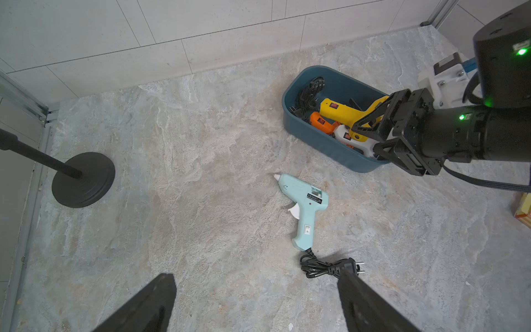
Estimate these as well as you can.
The approach depth from the fingertips to the storage box @ (321, 149) is about 30.4 cm.
The distance separating the pale blue glue gun @ (306, 201) from the fingertips is 25.5 cm.
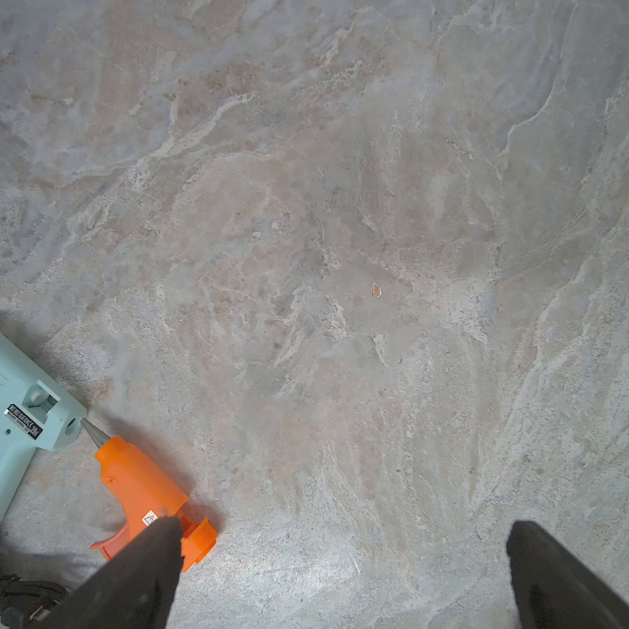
The approach depth from the fingertips to the nearby orange gun @ (138, 490) is about 11.4 cm.
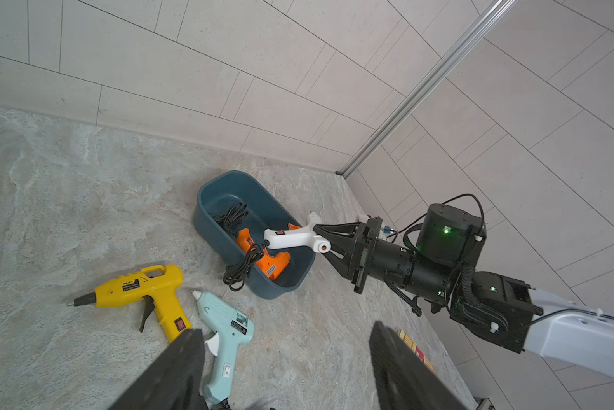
The approach depth from the fingertips to the orange glue gun @ (270, 263) is about 32.0 cm.
